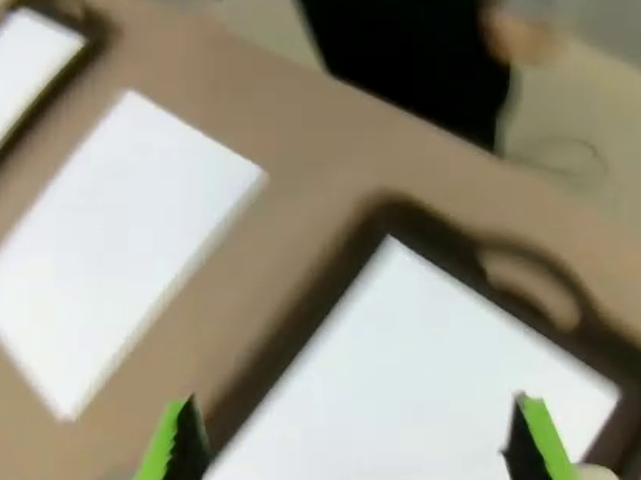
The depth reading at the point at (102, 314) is 48.9 cm.
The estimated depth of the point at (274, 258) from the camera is 47.1 cm.
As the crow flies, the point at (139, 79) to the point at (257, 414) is 40.5 cm.
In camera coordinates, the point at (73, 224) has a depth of 54.1 cm.
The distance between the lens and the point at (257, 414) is 41.3 cm.
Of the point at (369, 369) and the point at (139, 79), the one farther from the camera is the point at (139, 79).
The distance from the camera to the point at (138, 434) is 43.4 cm.
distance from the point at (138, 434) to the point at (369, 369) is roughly 20.4 cm
